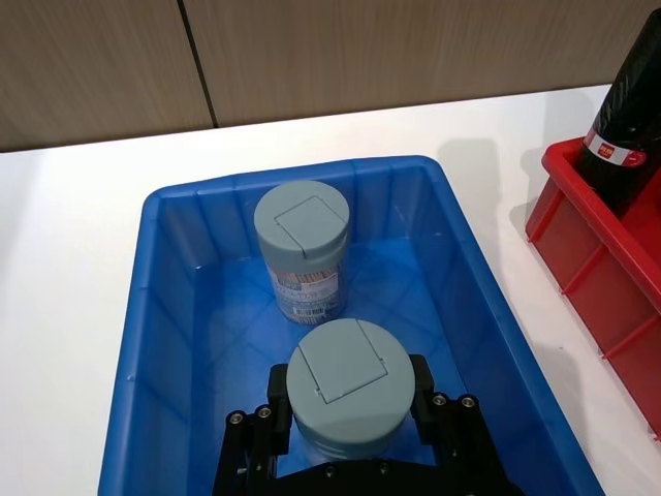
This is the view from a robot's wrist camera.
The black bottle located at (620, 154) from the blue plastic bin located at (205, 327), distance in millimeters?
About 262 mm, straight-line.
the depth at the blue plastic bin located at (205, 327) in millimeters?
That's 257 mm.
